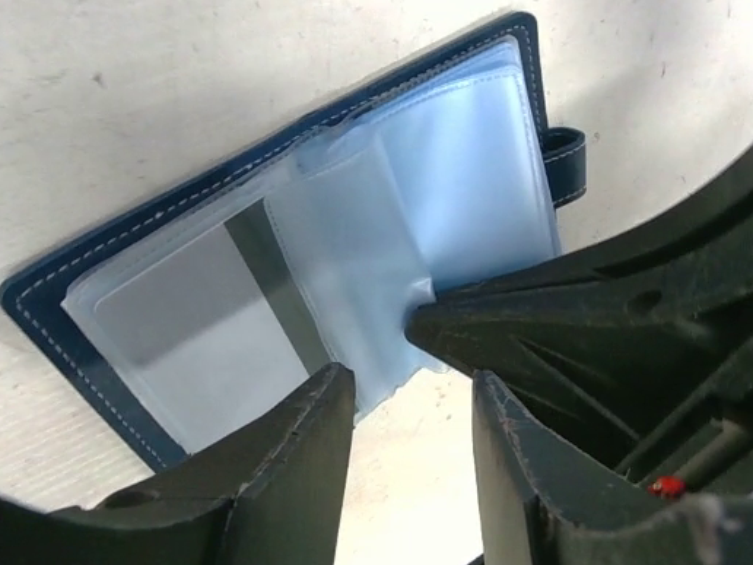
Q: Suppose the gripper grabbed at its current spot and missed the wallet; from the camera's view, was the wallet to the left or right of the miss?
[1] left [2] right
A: 1
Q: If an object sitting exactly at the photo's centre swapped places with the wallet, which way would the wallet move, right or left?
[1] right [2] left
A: 1
